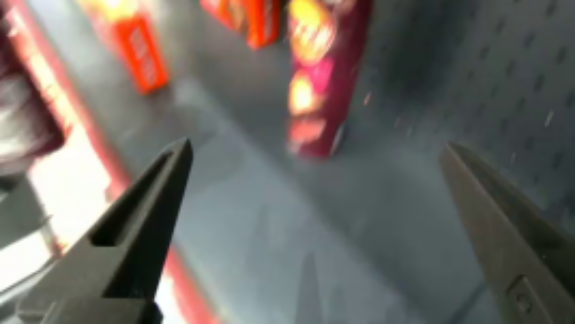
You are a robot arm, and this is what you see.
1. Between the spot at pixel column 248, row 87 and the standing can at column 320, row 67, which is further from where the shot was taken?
the spot at pixel column 248, row 87
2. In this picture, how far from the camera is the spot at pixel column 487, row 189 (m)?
roughly 0.093 metres
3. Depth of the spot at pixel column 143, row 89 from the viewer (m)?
roughly 0.431 metres
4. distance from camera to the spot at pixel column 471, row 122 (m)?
roughly 0.309 metres
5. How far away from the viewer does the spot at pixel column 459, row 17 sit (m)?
roughly 0.267 metres
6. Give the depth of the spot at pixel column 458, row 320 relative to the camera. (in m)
roughly 0.282 metres
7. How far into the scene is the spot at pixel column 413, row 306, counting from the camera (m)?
roughly 0.289 metres
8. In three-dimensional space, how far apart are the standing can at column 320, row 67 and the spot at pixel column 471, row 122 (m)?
roughly 0.163 metres
